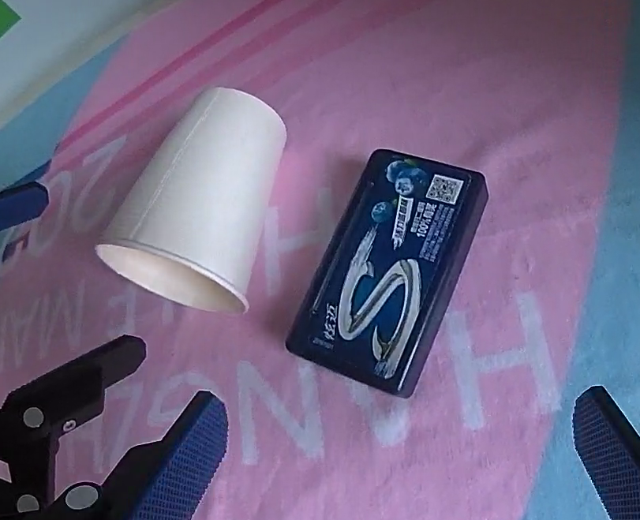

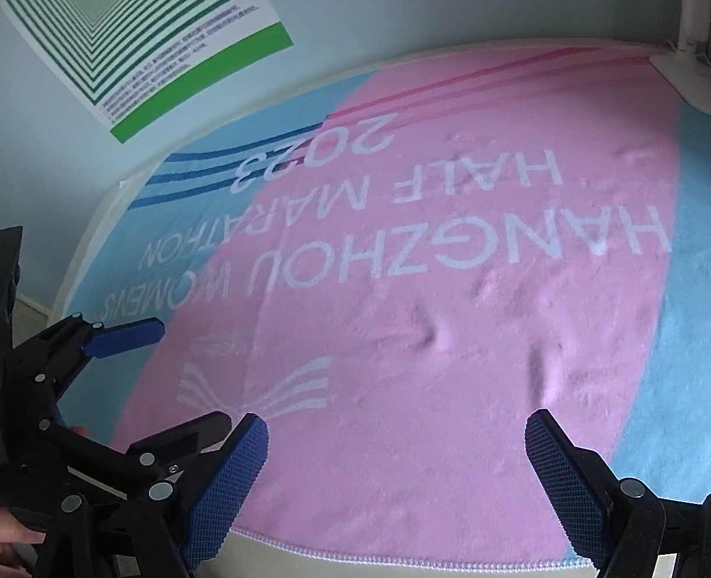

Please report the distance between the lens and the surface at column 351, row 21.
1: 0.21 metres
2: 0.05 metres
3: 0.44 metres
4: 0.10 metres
3
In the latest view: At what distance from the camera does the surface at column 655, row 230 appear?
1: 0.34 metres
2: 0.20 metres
2
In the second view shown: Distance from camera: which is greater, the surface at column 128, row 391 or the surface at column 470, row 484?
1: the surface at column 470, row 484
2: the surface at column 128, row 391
2
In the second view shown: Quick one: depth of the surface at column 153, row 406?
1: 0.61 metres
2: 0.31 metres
2
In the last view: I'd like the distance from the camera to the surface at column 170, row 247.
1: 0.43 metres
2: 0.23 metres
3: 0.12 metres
1
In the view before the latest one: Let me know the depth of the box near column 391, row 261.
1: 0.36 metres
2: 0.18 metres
2
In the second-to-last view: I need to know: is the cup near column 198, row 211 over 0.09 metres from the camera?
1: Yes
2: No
1
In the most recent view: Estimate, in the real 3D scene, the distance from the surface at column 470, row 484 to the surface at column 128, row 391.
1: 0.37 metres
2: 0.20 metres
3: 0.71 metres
1
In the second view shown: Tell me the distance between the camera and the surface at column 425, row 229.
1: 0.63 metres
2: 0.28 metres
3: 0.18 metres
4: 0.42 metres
2
